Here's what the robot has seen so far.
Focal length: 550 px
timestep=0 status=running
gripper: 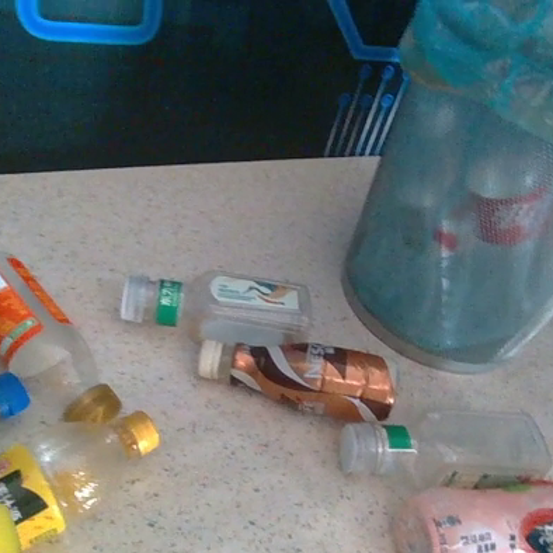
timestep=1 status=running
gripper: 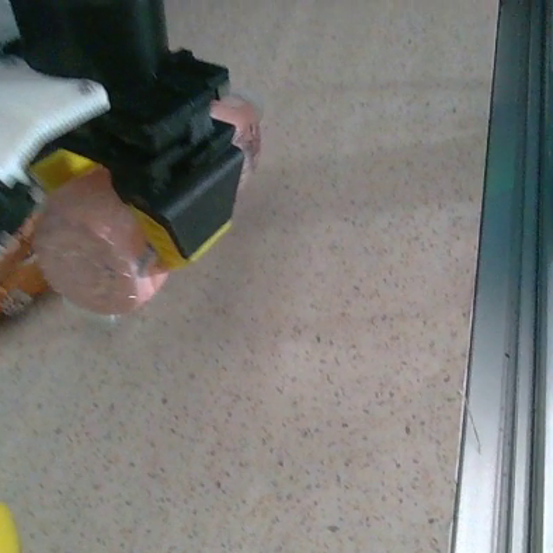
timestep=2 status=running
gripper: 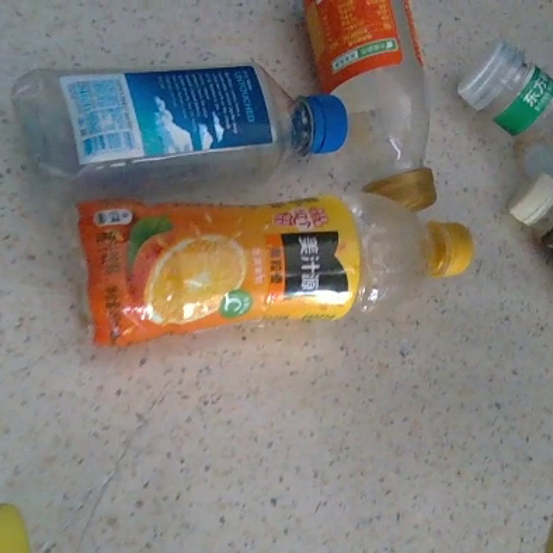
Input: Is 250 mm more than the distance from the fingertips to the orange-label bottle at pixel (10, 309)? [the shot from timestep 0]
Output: no
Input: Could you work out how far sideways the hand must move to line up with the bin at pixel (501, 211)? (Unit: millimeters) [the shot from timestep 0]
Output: 164 to the right
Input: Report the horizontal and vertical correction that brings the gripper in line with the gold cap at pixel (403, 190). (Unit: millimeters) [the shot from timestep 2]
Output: 64 to the right, then 9 up
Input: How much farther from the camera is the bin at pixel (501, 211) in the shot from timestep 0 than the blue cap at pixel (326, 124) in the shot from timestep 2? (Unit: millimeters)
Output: 128
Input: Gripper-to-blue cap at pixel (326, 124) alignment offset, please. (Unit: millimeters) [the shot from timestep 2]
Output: 21 to the right, then 42 up
